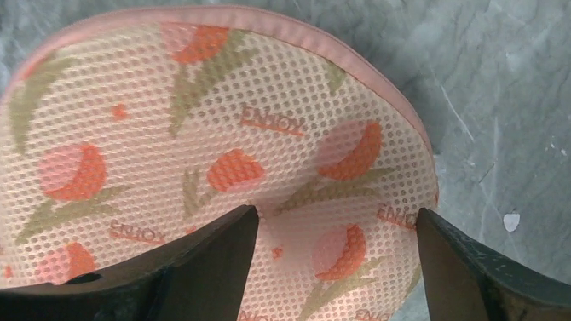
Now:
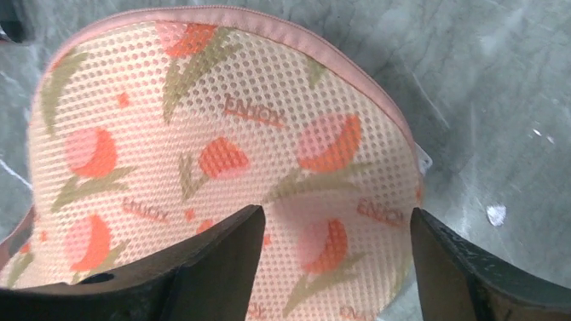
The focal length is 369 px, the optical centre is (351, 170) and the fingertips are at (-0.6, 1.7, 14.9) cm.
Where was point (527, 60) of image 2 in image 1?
[548, 78]
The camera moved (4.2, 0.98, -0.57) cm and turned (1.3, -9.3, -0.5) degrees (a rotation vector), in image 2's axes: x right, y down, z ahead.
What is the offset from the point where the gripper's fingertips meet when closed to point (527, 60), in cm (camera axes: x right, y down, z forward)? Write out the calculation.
Same point in image 1: (548, 78)
Lens distortion: small
With the camera's turn undone = (548, 78) rotated by (-1.3, 9.3, 0.5) degrees = (632, 79)
Shift in x = 632 - 527 = 105 px
Pixels from centre = 632 - 351 = 281 px
Depth = (focal length * move right - pixels from centre * move ahead) / shift = (369 * 4.2 - 281 * (-0.57)) / 105 = (1549.8 - (-160.17)) / 105 = 1709.97 / 105 = 16.3 cm
Right of the camera = (x - centre x) * depth / focal length = (527 - 351) * 16.3 / 369 = 7.8 cm
Down from the camera = (y - centre y) * depth / focal length = (60 - 170) * 16.3 / 369 = -4.9 cm
From the fingertips = (right, down, depth) - fingertips = (7.8, -4.9, 16.3) - (-0.6, 1.7, 14.9) = (8.4, -6.6, 1.4) cm
Would the fingertips close on that exact spot? no
